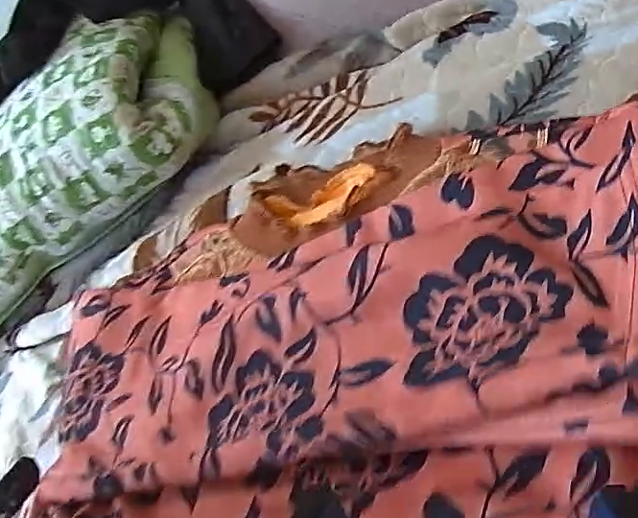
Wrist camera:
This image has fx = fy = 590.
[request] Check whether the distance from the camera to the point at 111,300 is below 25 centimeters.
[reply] no
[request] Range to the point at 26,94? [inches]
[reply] Maybe 23.2 inches.
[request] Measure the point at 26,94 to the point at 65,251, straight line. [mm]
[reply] That's roughly 184 millimeters.
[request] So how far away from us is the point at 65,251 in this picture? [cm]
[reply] Estimated at 60.2 centimeters.
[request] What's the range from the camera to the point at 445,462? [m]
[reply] The point at 445,462 sits about 0.212 meters away.
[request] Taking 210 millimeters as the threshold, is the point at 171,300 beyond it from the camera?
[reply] yes
